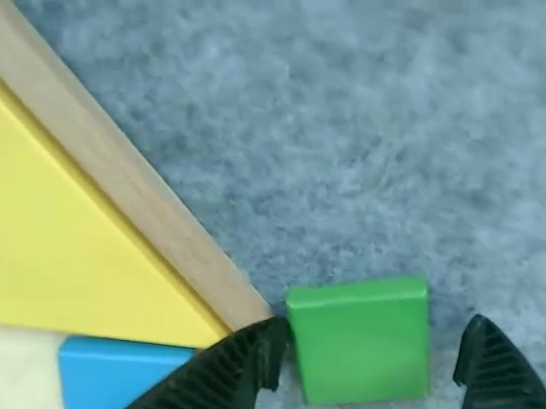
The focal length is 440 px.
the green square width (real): 34 millimeters.
